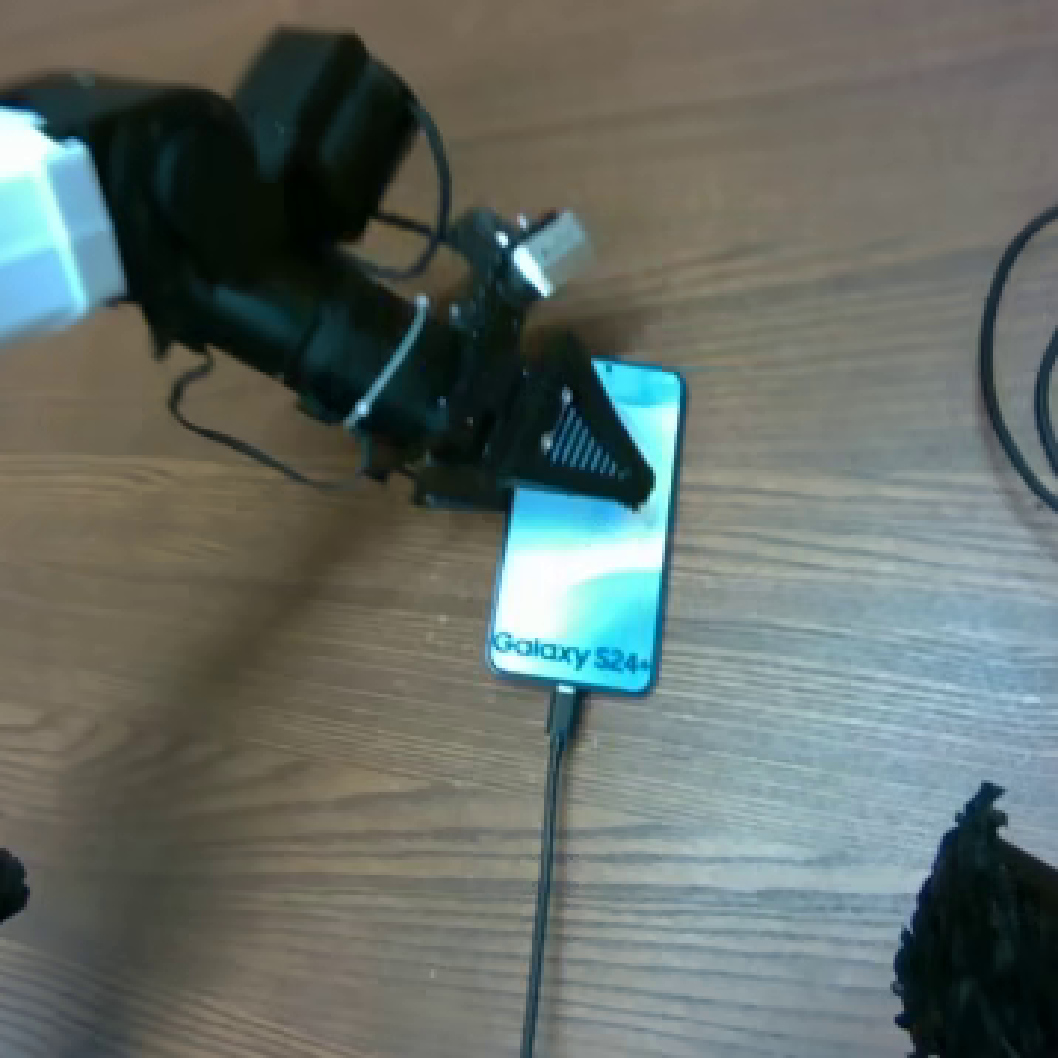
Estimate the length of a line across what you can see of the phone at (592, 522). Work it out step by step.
Actual size ≈ 7.6 cm
Endpoints: (511, 509), (669, 535)
Apparent size = √((669 - 511)² + (535 - 509)²) = 160 px
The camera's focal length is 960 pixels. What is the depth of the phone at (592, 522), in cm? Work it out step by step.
Depth = focal length × actual size / apparent size = 960 × 7.6 / 160 = 45.6 cm
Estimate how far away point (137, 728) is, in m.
0.535
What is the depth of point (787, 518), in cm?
43.0
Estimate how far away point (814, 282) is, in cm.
46.1
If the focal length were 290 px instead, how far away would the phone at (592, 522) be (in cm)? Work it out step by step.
Depth = focal length × actual size / apparent size = 290 × 7.6 / 160 = 13.8 cm
